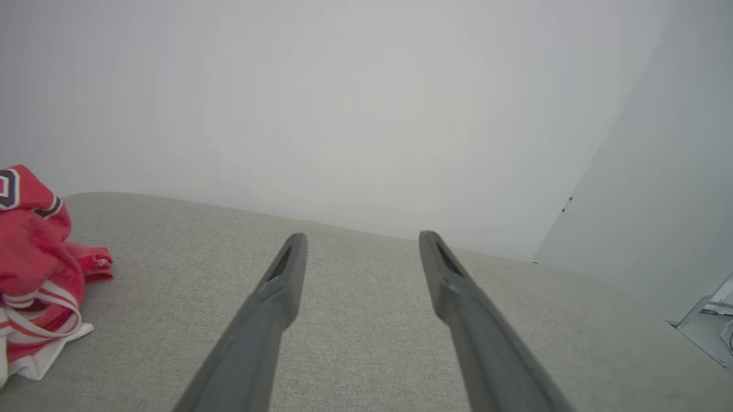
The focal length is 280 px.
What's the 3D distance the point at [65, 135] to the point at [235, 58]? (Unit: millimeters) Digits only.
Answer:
373
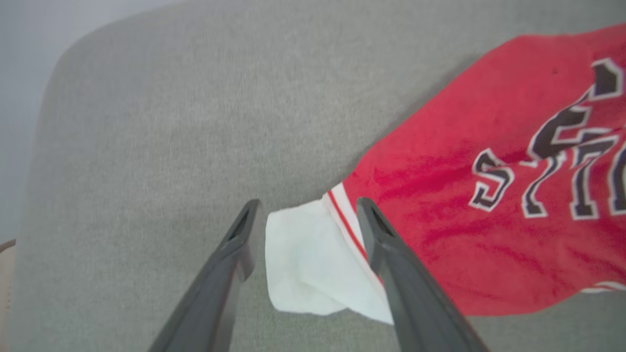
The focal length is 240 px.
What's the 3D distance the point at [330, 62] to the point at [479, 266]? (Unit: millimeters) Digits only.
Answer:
212
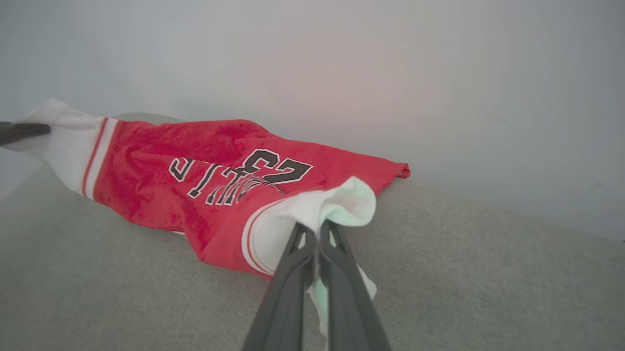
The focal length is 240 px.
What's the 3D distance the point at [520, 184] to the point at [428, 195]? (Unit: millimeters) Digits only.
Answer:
215
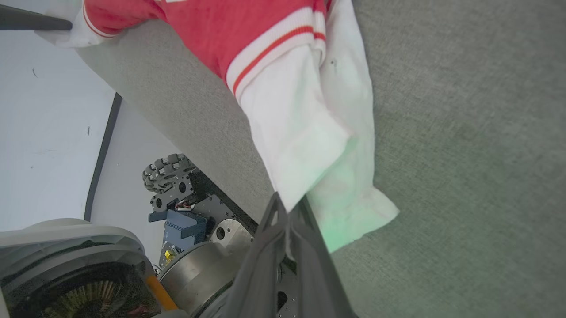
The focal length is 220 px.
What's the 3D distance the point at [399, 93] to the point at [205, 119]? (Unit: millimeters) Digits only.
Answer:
179
